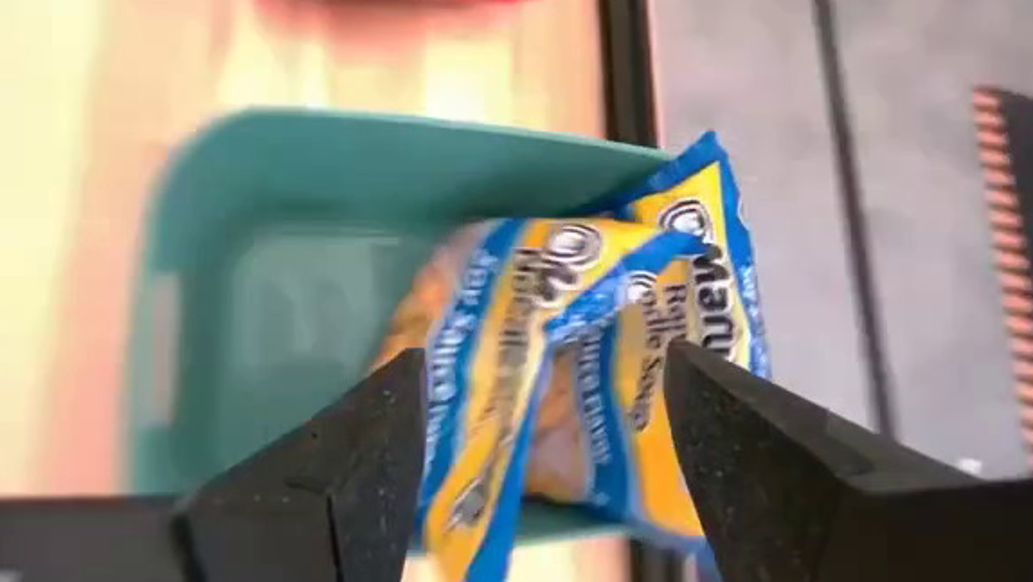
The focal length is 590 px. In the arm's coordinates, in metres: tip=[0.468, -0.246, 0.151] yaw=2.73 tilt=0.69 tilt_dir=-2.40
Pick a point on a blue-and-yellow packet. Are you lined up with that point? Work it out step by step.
Blue-and-yellow packet: at (522, 283)
Going straight down, the gripper lands at: (443, 405)
Offset right in the image ≈ 0.023 m
Offset up in the image ≈ 0.037 m
Image right, in the arm's axes = (cos(yaw), sin(yaw)) = (cos(2.73), sin(2.73)) = (-0.916, 0.400)
Image up, in the arm's axes = (-sin(yaw), cos(yaw)) = (-0.400, -0.916)
Move = offset right * image right + offset up * image up = 0.023 * (-0.916, 0.400) + 0.037 * (-0.400, -0.916) = (-0.036, -0.025) m
Target = tip + move = (0.468, -0.246) + (-0.036, -0.025) = (0.432, -0.271) m
Length of the move = sqrt((-0.036)^2 + (-0.025)^2) = 0.044 m
Lined up (within 0.02 m)? 0.044 >= 0.02, so no
